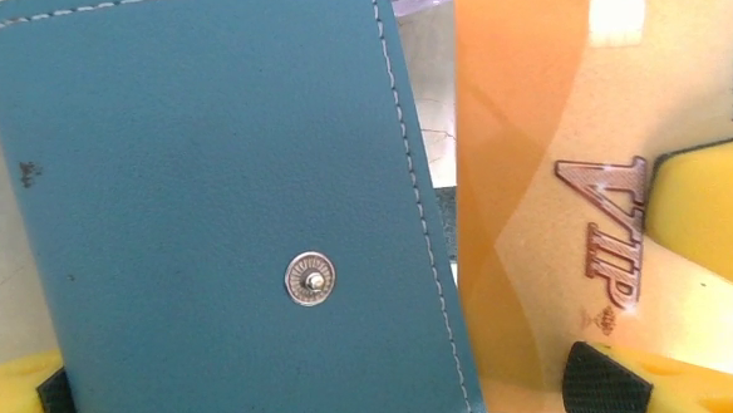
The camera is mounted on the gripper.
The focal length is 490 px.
**Question:** To switch this shot from landscape to portrait, suppose you rotate it a quarter turn to the right, clockwise. Would the shiny metal snap then sit above or below the thin tan-orange plastic credit card located at column 603, row 59?
**Answer:** Above

**Question:** A person stands across from the camera looking straight at it. To that person, is the thin tan-orange plastic credit card located at column 603, row 59 on the left or right side of the shiny metal snap?
**Answer:** Left

**Question:** Viewing this photo on a small screen that starts at the top and scrolls down, which of the thin tan-orange plastic credit card located at column 603, row 59 or the shiny metal snap comes into view first?
**Answer:** The thin tan-orange plastic credit card

